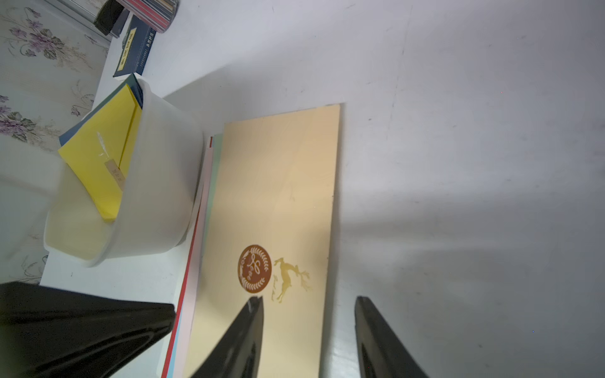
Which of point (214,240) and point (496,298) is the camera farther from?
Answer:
Point (214,240)
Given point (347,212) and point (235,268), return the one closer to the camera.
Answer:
Point (347,212)
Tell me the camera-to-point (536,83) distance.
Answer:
10 centimeters
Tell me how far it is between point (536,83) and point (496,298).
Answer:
10 centimeters
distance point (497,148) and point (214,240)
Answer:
21 centimeters
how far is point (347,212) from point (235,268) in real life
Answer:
10 centimeters
